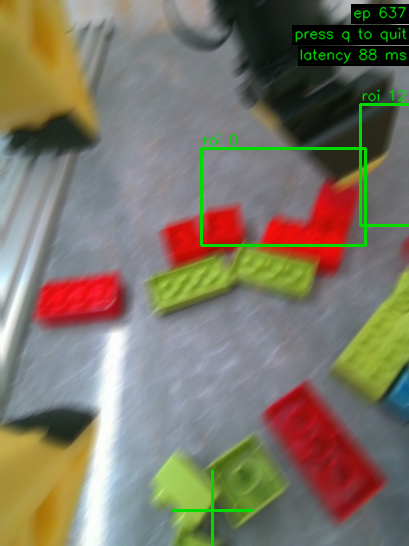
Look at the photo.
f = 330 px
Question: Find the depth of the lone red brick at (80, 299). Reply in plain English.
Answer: Approximately 10.4 inches.

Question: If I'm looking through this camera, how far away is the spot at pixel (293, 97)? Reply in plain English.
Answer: It's 8.0 inches away.

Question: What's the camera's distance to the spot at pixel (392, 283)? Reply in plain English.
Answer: Estimated at 10.2 inches.

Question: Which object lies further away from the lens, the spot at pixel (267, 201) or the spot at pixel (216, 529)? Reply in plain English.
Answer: Looks like the spot at pixel (267, 201).

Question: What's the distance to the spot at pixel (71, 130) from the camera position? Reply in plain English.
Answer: Close to 3.2 inches.

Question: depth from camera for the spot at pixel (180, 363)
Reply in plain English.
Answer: Roughly 9.6 inches from the viewpoint.

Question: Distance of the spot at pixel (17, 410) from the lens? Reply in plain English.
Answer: 9.3 inches or so.

